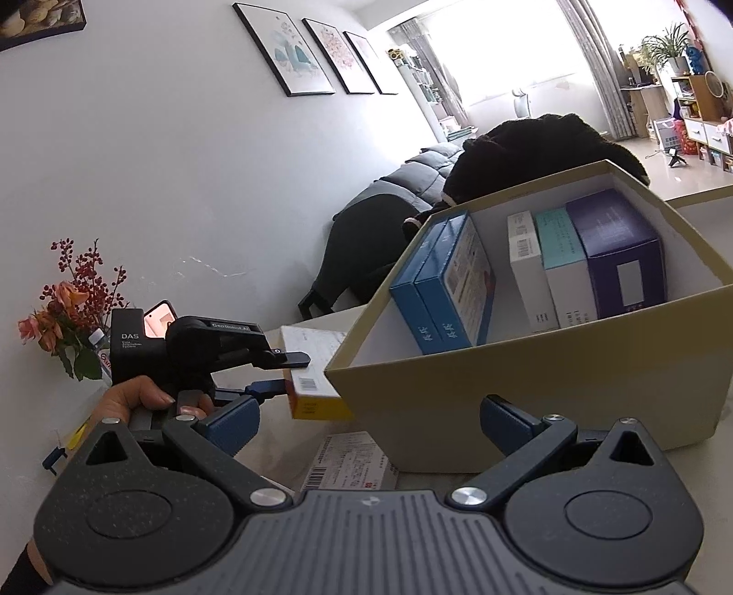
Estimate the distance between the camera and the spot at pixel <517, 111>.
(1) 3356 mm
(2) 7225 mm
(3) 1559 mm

(1)

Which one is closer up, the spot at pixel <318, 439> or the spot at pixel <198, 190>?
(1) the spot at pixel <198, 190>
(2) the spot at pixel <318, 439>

(2)

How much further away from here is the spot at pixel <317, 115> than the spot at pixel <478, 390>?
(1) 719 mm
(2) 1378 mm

(2)

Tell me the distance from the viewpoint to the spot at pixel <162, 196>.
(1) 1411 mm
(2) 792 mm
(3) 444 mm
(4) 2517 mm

(2)

